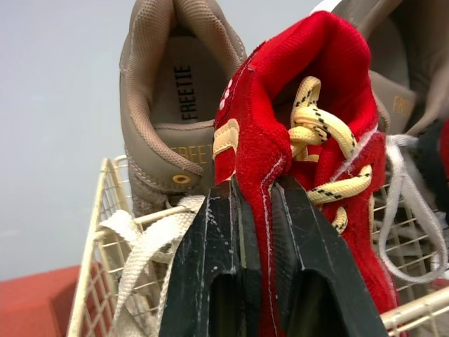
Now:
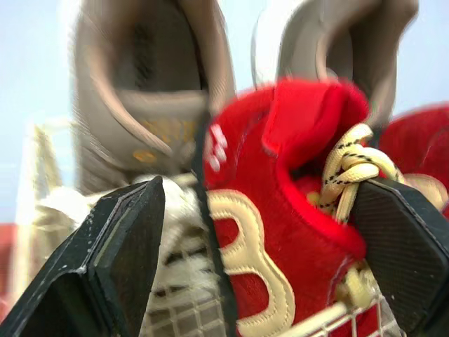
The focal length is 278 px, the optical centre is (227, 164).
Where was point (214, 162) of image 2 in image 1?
moved
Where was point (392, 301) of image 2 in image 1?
on the gripper
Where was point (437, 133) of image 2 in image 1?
out of view
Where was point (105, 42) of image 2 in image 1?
[142, 85]
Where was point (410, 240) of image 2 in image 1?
on the gripper
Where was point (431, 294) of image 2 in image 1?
on the gripper
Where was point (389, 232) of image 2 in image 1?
on the gripper
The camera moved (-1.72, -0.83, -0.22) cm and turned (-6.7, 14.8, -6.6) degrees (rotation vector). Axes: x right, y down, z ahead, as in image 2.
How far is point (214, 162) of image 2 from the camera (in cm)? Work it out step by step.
Same point in image 1: it moved, so can't triangulate
Depth ≈ 11.6 cm
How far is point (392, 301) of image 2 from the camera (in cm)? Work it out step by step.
Same point in image 1: it moves with the camera, so can't triangulate
Depth ≈ 7.4 cm
